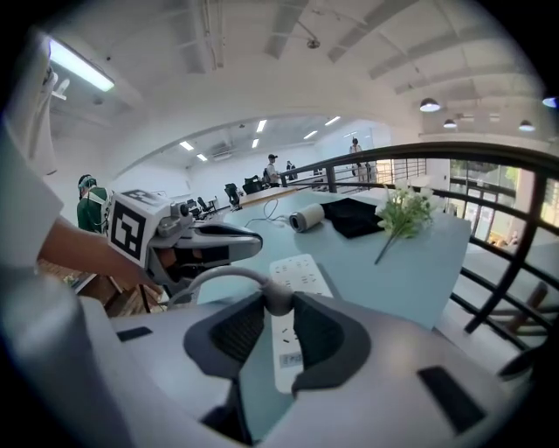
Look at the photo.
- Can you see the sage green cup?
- no
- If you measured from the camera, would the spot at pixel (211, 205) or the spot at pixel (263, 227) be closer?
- the spot at pixel (263, 227)
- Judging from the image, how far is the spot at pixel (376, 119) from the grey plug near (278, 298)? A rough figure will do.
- about 4737 millimeters
